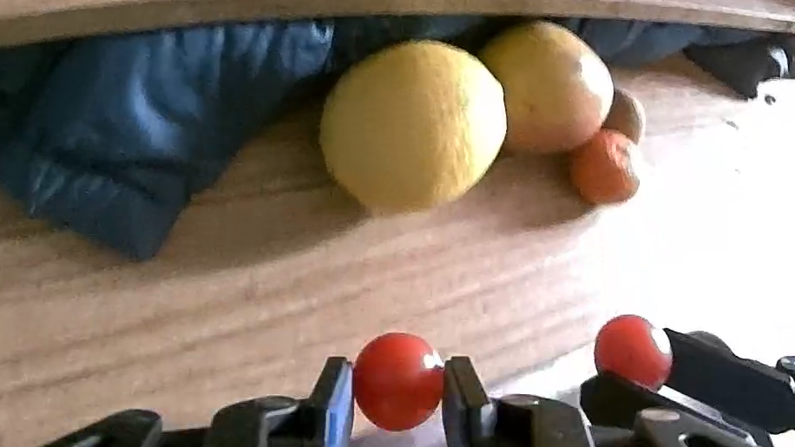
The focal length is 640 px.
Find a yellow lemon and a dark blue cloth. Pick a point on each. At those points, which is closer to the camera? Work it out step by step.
Yellow lemon: pixel (413, 128), depth ≈ 19.2 cm
Dark blue cloth: pixel (104, 135), depth ≈ 16.7 cm
Comparison: 16.7 < 19.2
Closer to the camera: dark blue cloth
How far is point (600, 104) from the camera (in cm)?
23.7
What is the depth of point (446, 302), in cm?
21.9
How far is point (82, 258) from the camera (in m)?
0.18
